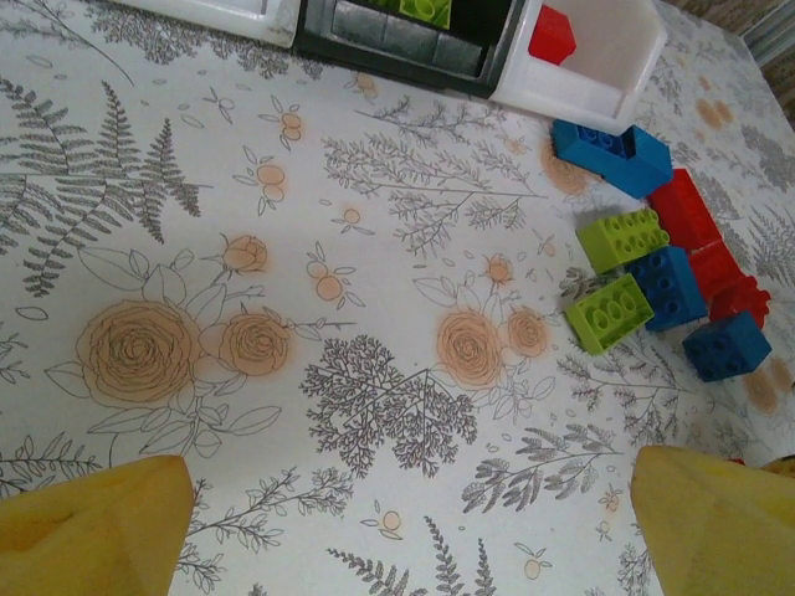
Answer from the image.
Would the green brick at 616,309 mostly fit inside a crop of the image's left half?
no
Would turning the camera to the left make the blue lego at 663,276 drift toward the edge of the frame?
yes
